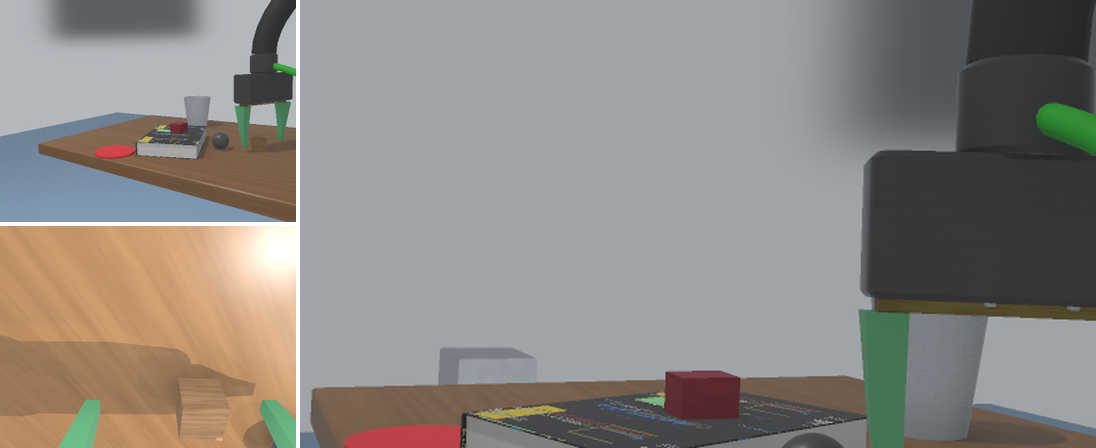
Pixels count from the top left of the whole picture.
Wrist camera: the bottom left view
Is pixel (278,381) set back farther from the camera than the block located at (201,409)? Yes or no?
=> Yes.
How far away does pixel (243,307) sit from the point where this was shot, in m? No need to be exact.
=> 0.13 m.
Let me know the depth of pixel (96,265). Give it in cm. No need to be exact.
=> 12 cm.
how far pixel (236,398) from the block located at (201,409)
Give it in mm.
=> 43 mm.
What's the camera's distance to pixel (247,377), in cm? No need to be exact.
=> 15 cm.
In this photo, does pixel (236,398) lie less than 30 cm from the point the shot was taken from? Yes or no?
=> Yes.
